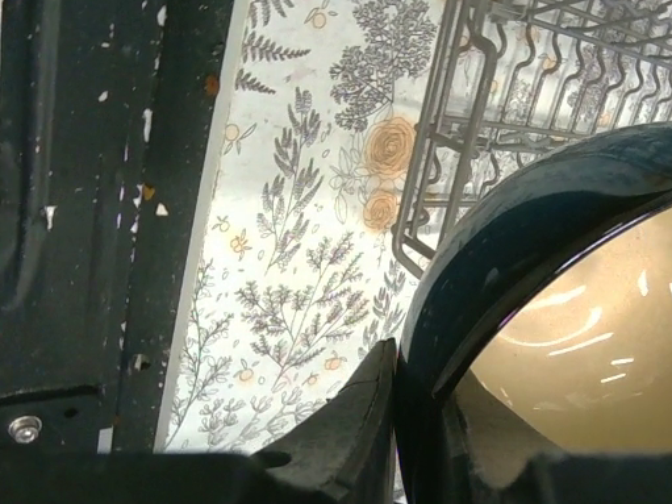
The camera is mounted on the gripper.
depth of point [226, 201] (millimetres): 322
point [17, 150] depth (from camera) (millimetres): 260
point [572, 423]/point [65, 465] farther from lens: point [572, 423]
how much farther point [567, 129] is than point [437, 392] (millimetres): 343
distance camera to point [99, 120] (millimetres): 271
